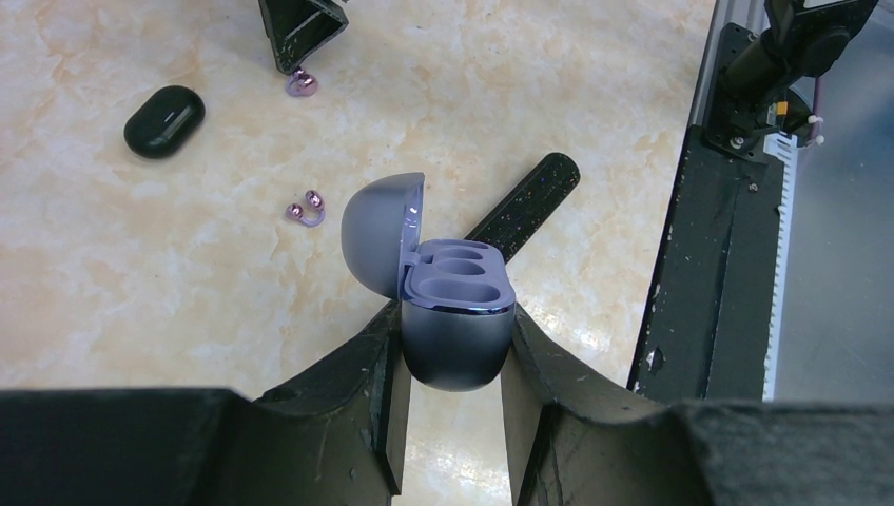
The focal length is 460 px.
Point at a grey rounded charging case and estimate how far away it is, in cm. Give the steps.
Location: (442, 274)
Endpoints: (377, 180), (493, 376)
Span in pixels = √((493 − 377)² + (376 − 180)²) = 228 px
Physical span ≈ 5.5 cm
Distance = focal length × physical span ÷ span in pixels = 460 × 5.5 ÷ 228 = 11.1 cm
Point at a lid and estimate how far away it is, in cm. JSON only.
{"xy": [383, 211], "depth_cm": 10.6}
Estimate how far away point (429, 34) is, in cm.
46.4
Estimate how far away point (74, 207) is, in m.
0.334
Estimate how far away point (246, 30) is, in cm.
41.8
